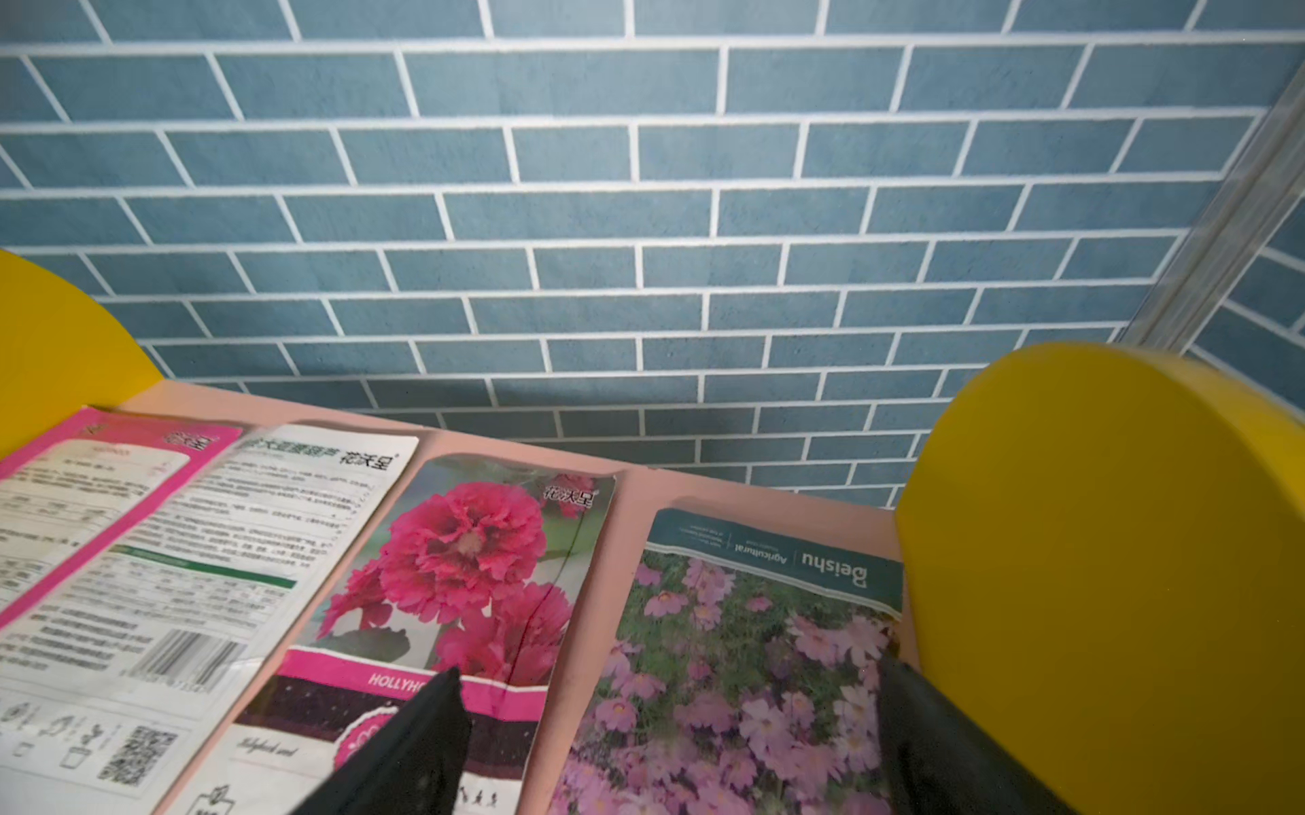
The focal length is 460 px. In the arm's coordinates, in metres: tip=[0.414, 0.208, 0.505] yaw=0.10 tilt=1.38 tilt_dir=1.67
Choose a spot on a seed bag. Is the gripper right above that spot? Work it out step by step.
Seed bag: at (748, 636)
Going straight down, the gripper lands: below the image
Error right in the image ≈ 0.036 m
Error up in the image ≈ 0.060 m
Image right, in the arm's axes = (cos(yaw), sin(yaw)) = (cos(0.10), sin(0.10)) = (0.995, 0.100)
Image up, in the arm's axes = (-sin(yaw), cos(yaw)) = (-0.100, 0.995)
Move = error right × image right + error up × image up = 0.036 × (0.995, 0.100) + 0.060 × (-0.100, 0.995) = (0.030, 0.063) m
Target = tip + move = (0.414, 0.208) + (0.030, 0.063) = (0.444, 0.271) m
Distance to move = √(0.030² + 0.063²) = 0.070 m
Lined up (within 0.02 m)? 0.070 ≥ 0.02, so no
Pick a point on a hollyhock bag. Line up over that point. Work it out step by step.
Hollyhock bag: at (480, 564)
Going straight down, the gripper lands: below the image
Error right in the image ≈ -0.089 m
Error up in the image ≈ 0.089 m
Image right, in the arm's axes = (cos(yaw), sin(yaw)) = (cos(0.10), sin(0.10)) = (0.995, 0.100)
Image up, in the arm's axes = (-sin(yaw), cos(yaw)) = (-0.100, 0.995)
Move = error right × image right + error up × image up = -0.089 × (0.995, 0.100) + 0.089 × (-0.100, 0.995) = (-0.097, 0.080) m
Target = tip + move = (0.414, 0.208) + (-0.097, 0.080) = (0.317, 0.288) m
Distance to move = √((-0.097)² + 0.080²) = 0.126 m
Lined up to begin with (within 0.02 m)? 0.126 ≥ 0.02, so no
